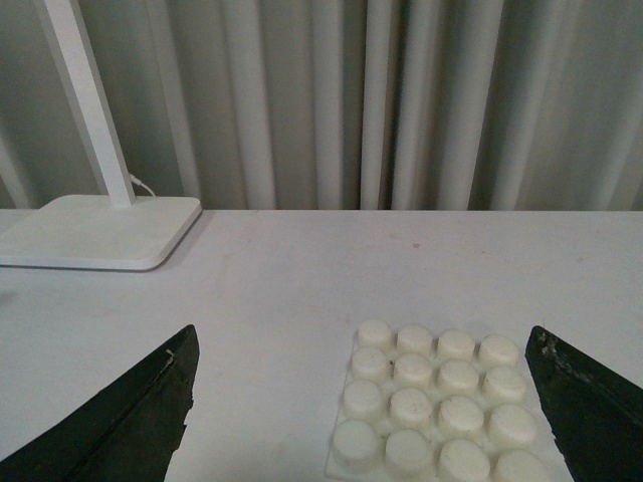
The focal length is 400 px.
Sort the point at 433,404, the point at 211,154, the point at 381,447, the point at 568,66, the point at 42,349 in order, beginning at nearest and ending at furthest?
the point at 381,447 < the point at 433,404 < the point at 42,349 < the point at 568,66 < the point at 211,154

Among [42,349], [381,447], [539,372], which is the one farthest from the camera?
[42,349]

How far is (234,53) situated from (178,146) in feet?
0.50

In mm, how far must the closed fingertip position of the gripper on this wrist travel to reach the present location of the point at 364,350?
232

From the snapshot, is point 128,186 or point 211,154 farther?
point 211,154

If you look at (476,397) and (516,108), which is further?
(516,108)

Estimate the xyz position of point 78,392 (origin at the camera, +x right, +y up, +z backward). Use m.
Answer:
(-0.183, -0.110, -0.298)

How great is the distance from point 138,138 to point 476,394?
0.56 meters

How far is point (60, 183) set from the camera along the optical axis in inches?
25.15

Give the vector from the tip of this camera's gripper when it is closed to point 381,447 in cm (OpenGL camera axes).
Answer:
(3.1, -11.1, -16.2)

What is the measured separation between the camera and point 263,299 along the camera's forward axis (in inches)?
15.71

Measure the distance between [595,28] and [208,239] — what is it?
53.3 centimetres

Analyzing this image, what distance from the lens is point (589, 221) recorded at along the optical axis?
1.711 feet

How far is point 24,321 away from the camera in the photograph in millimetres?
376

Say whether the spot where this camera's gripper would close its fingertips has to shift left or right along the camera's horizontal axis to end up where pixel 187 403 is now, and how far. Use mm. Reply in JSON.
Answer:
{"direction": "left", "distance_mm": 39}

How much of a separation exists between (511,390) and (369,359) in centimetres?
10.4

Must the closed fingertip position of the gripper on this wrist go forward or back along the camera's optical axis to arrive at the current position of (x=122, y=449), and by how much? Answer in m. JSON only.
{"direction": "back", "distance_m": 0.032}

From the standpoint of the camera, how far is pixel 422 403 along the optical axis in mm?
281

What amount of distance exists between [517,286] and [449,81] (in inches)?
10.77

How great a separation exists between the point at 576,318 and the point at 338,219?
0.30 meters

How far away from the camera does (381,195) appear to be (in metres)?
0.60

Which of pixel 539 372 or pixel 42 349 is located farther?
pixel 42 349

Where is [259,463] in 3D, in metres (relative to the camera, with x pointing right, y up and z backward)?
(-0.040, -0.139, -0.253)

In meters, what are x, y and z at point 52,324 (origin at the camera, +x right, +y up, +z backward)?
(-0.253, -0.074, -0.372)

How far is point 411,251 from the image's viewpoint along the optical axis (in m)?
0.47

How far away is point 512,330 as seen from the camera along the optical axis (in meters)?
0.35

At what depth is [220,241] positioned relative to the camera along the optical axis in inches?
19.82
